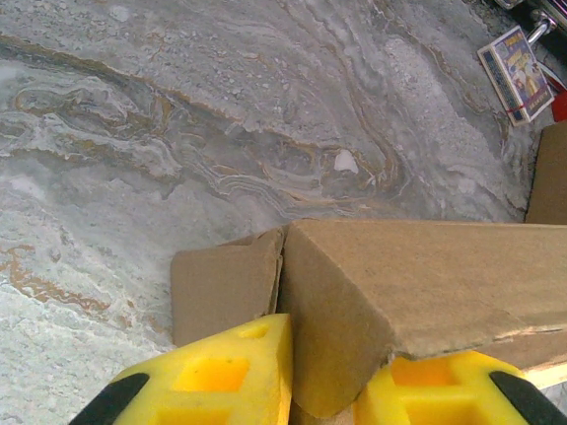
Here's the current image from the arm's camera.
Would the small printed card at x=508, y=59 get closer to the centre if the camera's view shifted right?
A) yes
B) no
A
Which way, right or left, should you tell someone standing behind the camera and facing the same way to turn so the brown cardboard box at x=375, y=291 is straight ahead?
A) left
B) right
B
